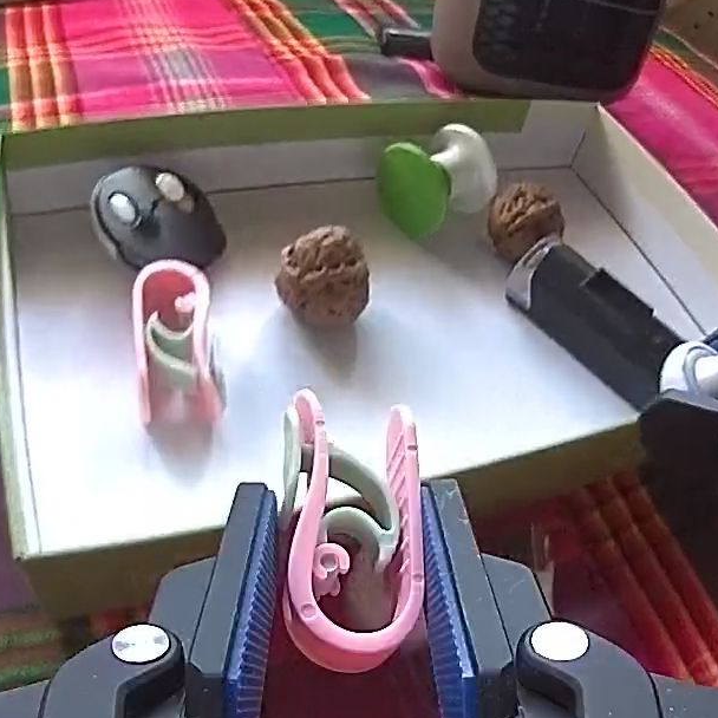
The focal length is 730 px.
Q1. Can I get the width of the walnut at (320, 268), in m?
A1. Around 0.027 meters across.

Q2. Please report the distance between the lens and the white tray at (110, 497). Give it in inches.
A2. I'd estimate 6.7 inches.

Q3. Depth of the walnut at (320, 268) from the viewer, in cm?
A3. The walnut at (320, 268) sits about 20.5 centimeters away.

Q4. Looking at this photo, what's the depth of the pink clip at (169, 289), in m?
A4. About 0.203 meters from the camera.

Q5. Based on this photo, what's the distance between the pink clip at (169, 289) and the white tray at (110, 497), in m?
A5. It's about 0.062 meters.

